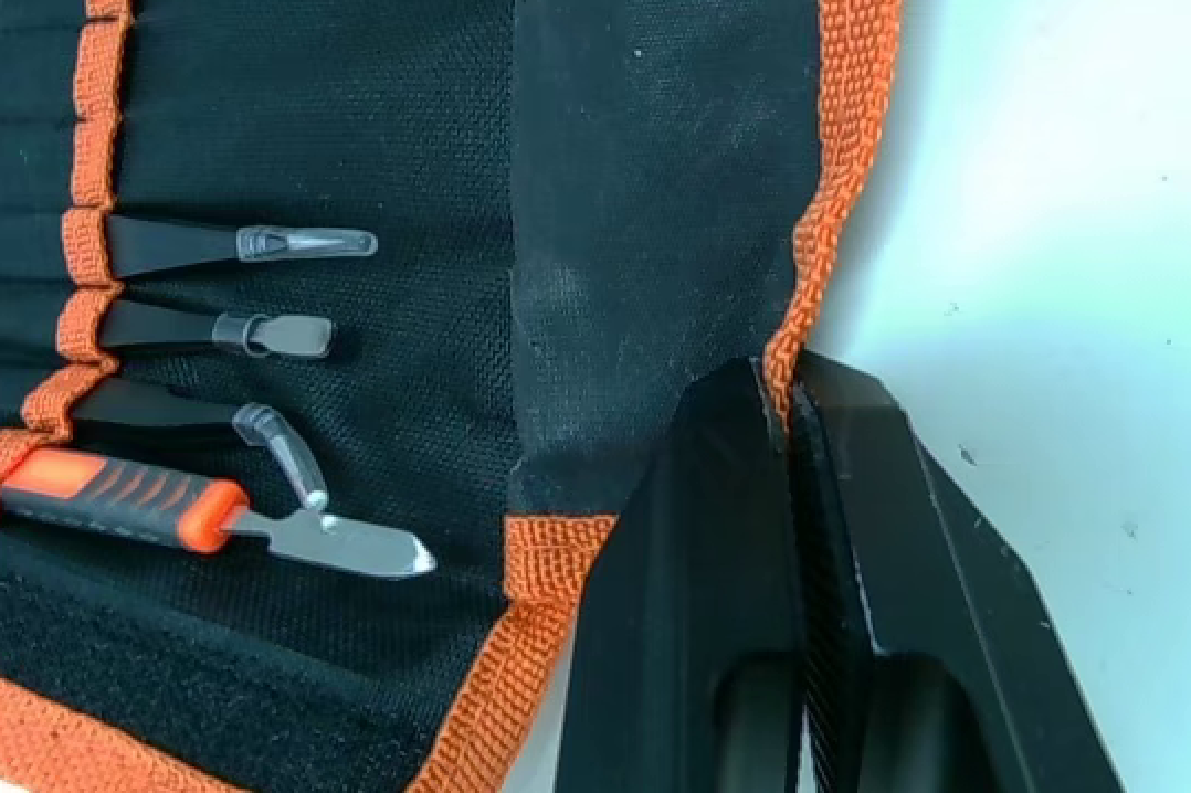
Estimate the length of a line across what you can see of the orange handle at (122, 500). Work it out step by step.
Actual size ≈ 1.1 cm
Opposite edges: (116, 534), (130, 462)
Apparent size = sqrt((130 - 116)^2 + (534 - 462)^2) = 73 px
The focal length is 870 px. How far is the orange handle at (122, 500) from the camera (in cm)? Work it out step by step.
Depth = focal length * actual size / apparent size = 870 * 1.1 / 73 = 13.1 cm
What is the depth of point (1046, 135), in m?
0.098
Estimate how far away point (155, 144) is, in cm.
14.7
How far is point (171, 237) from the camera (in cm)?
14.1
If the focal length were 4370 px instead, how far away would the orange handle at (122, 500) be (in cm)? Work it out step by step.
Depth = focal length * actual size / apparent size = 4370 * 1.1 / 73 = 65.8 cm
